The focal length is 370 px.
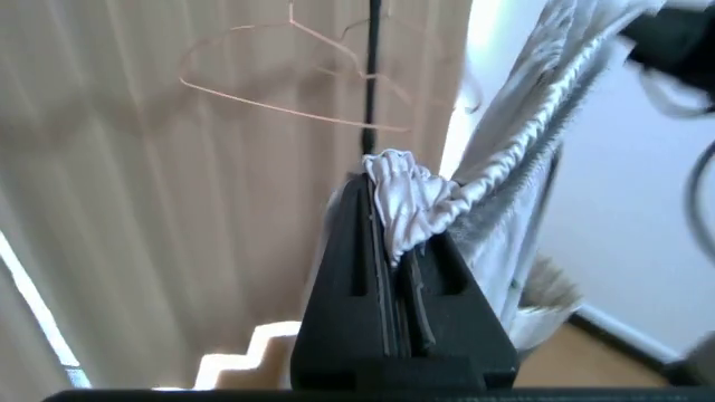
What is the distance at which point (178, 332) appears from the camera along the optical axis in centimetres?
88.7

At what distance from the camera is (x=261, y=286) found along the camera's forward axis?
1016 millimetres

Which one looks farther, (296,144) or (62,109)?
(296,144)

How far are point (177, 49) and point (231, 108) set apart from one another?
0.492 feet

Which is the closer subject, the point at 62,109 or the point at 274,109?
the point at 62,109

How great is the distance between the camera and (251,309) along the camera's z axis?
102.6 centimetres

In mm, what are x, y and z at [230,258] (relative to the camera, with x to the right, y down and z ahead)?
(-302, 142, 899)

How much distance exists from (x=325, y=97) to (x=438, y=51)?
0.443 metres

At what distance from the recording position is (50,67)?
0.525 metres

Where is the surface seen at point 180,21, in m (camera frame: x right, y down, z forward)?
(-0.294, -0.307, 0.615)

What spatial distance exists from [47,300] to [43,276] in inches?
2.16

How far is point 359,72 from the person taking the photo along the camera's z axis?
3.074ft

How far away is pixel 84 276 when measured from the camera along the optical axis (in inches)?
26.94

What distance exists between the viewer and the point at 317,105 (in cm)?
88.9

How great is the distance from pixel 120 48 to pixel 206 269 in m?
0.502

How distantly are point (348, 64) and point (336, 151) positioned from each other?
227 mm

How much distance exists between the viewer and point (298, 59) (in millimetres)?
801

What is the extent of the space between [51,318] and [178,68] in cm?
52.2

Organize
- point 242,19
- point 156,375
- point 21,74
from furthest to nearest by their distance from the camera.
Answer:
point 156,375, point 242,19, point 21,74

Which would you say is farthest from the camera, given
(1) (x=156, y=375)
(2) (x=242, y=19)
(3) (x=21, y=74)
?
(1) (x=156, y=375)

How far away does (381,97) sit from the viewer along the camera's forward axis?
102.6 centimetres

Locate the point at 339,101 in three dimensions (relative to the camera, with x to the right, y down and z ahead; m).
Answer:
(-0.034, -0.256, 0.925)
